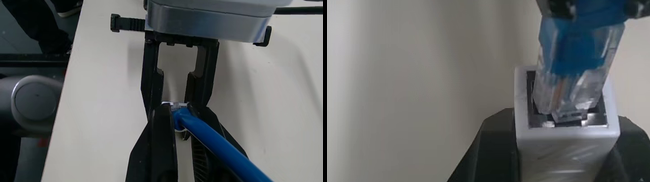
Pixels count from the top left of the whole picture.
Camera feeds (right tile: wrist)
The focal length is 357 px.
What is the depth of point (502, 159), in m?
0.068
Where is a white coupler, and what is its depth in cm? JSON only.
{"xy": [565, 141], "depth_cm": 7.2}
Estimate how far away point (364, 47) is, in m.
0.112
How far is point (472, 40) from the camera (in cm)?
11.4
